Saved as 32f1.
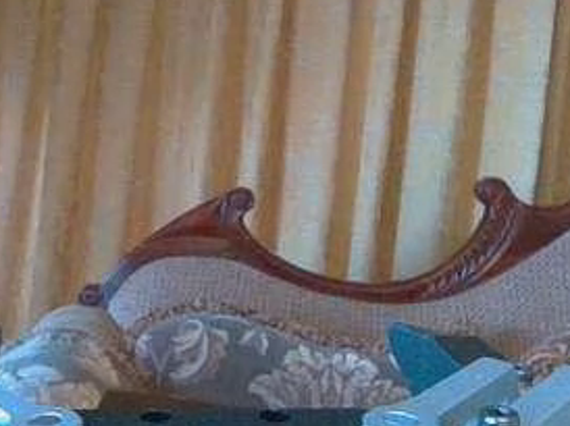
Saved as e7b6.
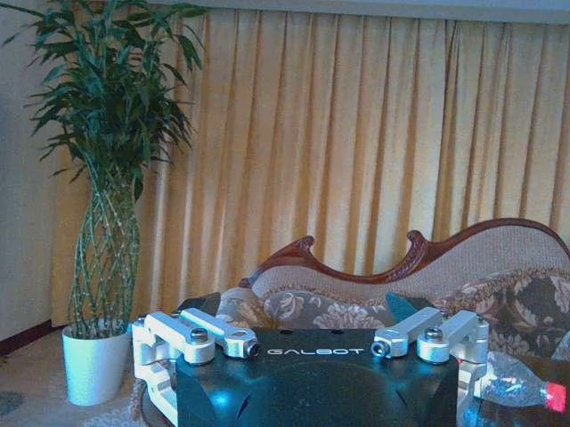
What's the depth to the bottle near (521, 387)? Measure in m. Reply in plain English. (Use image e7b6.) Somewhere near 0.46 m.
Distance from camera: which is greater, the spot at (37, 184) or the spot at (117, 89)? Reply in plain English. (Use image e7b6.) The spot at (37, 184) is farther.
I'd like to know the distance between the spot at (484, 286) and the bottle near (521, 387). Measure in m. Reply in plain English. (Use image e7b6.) Looks like 1.26 m.
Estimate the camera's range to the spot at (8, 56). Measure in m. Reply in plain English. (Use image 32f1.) About 2.33 m.
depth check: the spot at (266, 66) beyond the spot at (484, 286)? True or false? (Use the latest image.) true
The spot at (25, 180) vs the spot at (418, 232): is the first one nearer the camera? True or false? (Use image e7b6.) false
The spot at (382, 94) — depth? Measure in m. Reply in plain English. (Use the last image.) The spot at (382, 94) sits about 2.33 m away.
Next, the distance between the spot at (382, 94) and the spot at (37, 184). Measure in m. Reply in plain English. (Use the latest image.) Close to 2.36 m.
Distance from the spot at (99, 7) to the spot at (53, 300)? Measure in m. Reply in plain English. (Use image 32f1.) That's roughly 0.89 m.
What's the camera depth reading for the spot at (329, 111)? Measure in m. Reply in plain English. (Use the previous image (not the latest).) The camera is 2.38 m from the spot at (329, 111).
